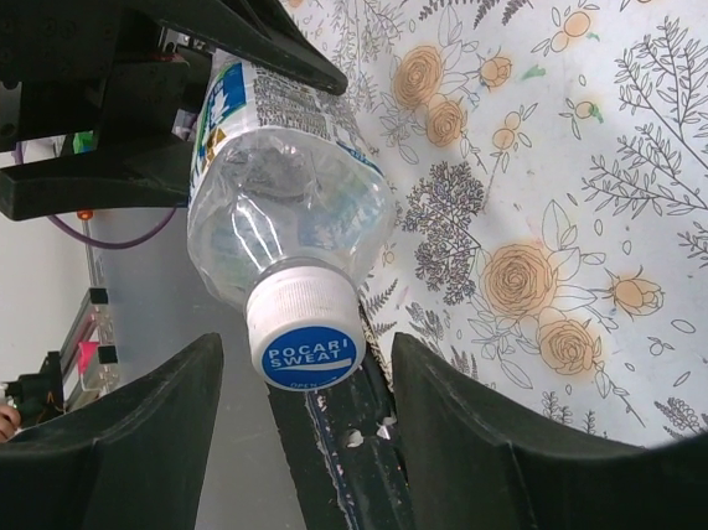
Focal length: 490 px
Prompt: Suppose a haze effect is added that grows stronger toward the bottom of the picture; which of the bottle at <290, 216> or the white cap at <301, 311> looks hazier?
Response: The white cap.

Prompt: If you crop this photo a little at a time from the bottom edge, which of the bottle at <290, 216> or the white cap at <301, 311> gets cut off first?
Response: The white cap.

Prompt: If a slot were just wide enough for the bottle at <290, 216> to pass through, could the white cap at <301, 311> pass through it too?
Response: Yes.

